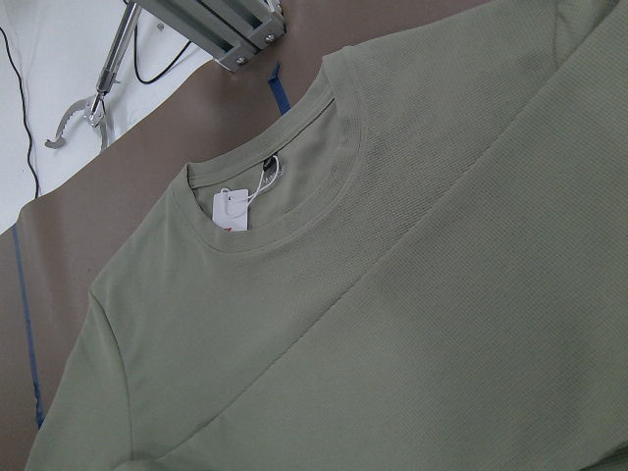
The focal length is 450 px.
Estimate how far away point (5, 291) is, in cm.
55.8
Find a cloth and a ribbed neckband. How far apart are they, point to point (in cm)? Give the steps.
Cloth: pixel (415, 309), depth ≈ 30.5 cm
Ribbed neckband: pixel (335, 83), depth ≈ 36.0 cm
Offset in the image plane ≈ 17.8 cm
Depth offset = 36.0 - 30.5 = 5.5 cm
Distance = √(offset in the image plane² + depth offset²) = √(17.8² + 5.5²) = 18.6 cm
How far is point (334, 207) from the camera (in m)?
0.347
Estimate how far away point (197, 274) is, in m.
0.405
